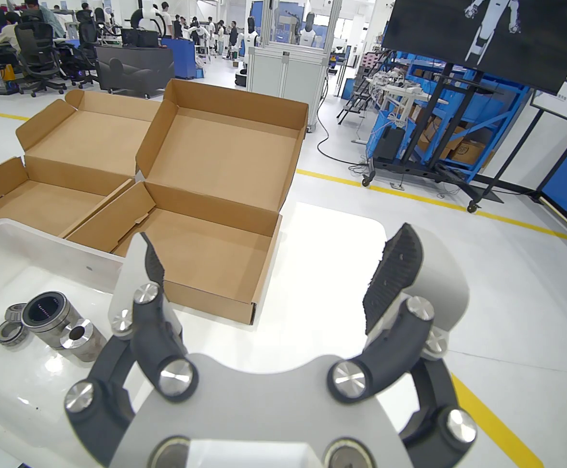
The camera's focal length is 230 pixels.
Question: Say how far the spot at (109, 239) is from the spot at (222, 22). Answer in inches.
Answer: roughly 261 in

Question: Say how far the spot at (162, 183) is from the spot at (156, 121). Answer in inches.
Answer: roughly 5 in

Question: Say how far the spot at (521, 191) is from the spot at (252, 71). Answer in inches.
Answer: roughly 130 in

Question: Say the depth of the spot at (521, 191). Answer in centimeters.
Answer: roughly 239 cm

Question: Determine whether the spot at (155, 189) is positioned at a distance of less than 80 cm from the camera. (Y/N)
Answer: Y

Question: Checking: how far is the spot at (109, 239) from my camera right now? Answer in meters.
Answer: roughly 0.41 m

